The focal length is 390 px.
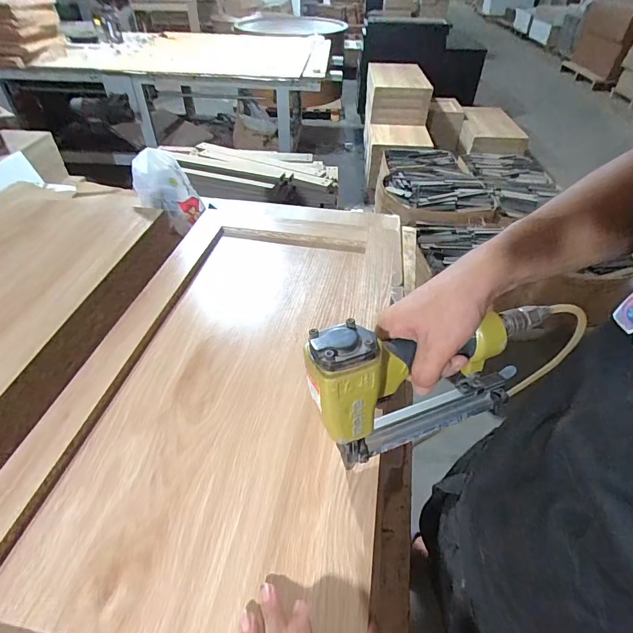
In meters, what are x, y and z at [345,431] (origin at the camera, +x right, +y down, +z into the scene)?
(0.026, 0.105, 0.352)

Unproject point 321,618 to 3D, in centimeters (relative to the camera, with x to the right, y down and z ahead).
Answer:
(0.4, 26.0, 33.3)

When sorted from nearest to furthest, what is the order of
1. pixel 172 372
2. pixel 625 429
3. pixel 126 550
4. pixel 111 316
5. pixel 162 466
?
1. pixel 625 429
2. pixel 126 550
3. pixel 162 466
4. pixel 172 372
5. pixel 111 316

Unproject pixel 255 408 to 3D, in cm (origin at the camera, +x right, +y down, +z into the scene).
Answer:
(-7.9, 11.8, 49.5)

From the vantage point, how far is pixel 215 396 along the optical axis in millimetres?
510

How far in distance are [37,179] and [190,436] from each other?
6.407 feet

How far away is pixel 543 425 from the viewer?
0.317 m

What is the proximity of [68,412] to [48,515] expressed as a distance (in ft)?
0.401

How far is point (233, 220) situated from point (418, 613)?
43.38 inches

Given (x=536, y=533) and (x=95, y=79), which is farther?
(x=95, y=79)

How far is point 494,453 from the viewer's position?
0.364 metres

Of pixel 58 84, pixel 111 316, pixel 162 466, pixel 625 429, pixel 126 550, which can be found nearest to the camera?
pixel 625 429

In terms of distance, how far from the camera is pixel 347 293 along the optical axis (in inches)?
25.89

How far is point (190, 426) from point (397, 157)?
7.557 feet

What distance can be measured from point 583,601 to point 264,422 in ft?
1.091

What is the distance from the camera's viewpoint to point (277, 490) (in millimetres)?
422

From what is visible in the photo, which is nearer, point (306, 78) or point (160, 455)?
point (160, 455)

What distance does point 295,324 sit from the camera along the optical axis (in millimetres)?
604

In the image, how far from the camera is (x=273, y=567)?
0.374 metres

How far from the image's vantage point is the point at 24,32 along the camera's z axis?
201.0cm

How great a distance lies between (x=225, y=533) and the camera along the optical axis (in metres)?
0.393

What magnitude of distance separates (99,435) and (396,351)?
0.363 meters
